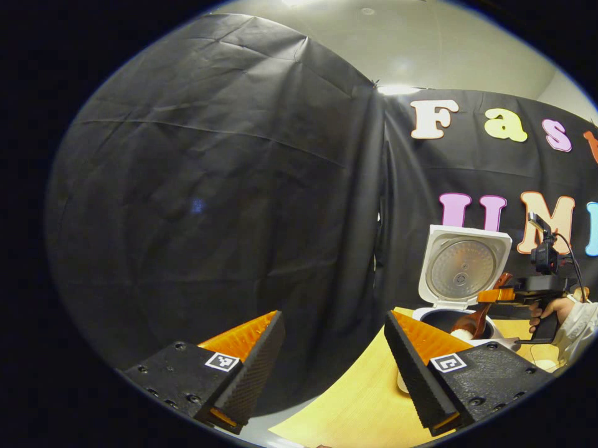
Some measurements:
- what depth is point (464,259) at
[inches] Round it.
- Around 14 in
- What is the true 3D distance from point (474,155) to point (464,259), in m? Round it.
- Around 0.63 m
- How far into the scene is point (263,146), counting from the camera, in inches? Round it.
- Around 17 in
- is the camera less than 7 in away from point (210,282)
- No
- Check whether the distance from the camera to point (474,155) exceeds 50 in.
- No
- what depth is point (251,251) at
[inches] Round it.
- Around 18 in
